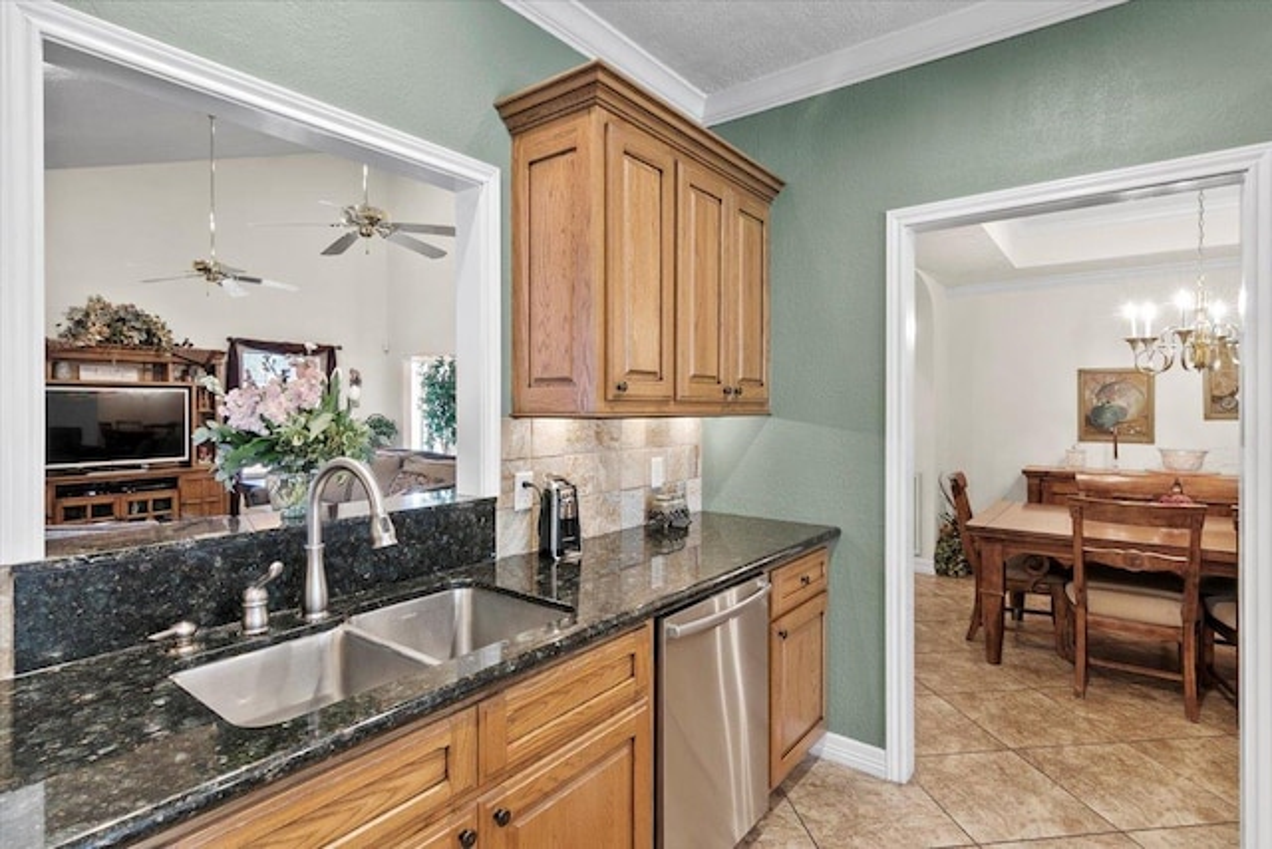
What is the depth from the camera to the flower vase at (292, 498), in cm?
171.8
